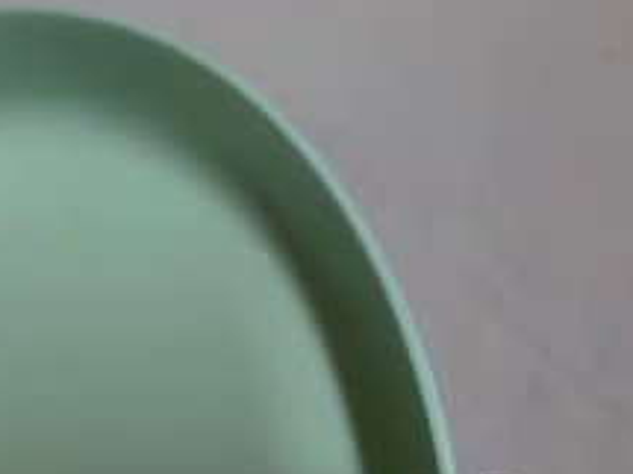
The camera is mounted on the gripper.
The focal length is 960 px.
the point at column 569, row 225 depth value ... 52 centimetres
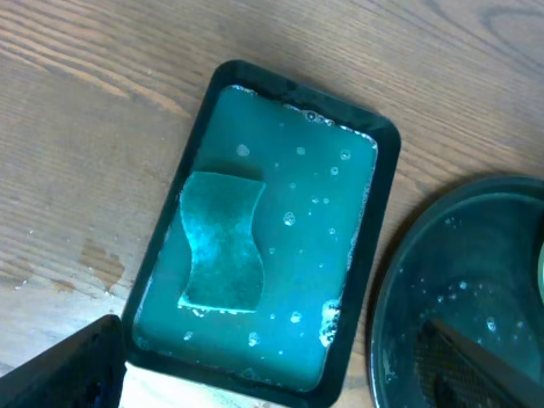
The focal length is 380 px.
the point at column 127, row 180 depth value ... 34 centimetres
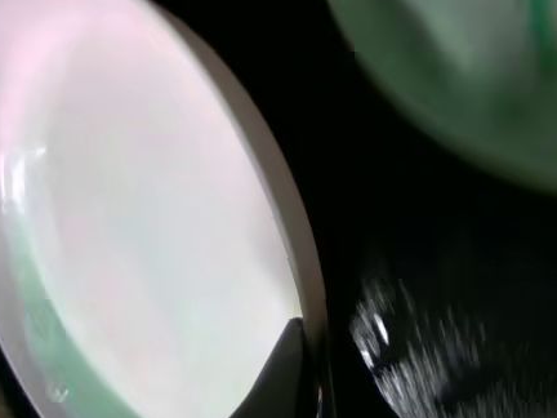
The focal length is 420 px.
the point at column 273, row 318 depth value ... 11 centimetres
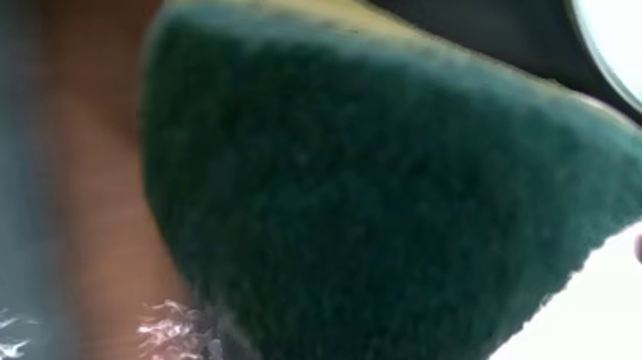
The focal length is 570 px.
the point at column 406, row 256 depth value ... 7 centimetres
